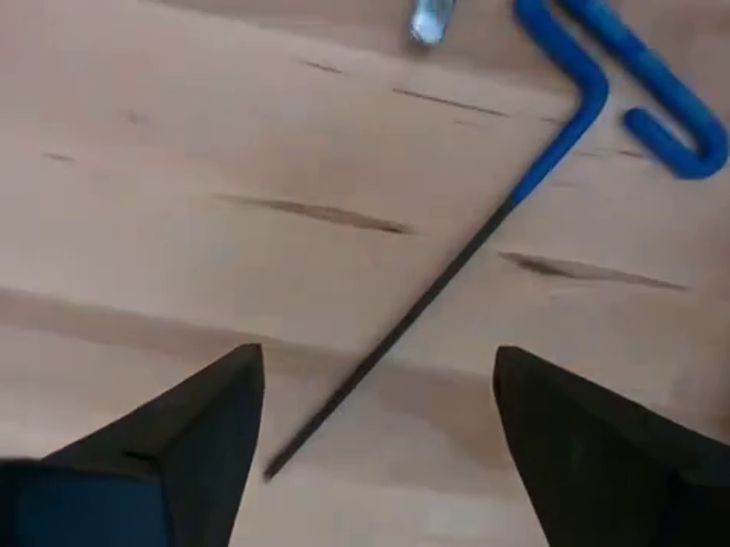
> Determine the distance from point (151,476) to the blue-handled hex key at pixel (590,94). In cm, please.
14.8 centimetres
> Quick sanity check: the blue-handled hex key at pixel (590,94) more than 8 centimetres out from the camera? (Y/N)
Y
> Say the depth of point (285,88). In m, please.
0.138 metres
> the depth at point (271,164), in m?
0.142 metres
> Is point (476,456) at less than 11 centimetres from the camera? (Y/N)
N
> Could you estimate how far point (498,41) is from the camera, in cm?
14.2 centimetres
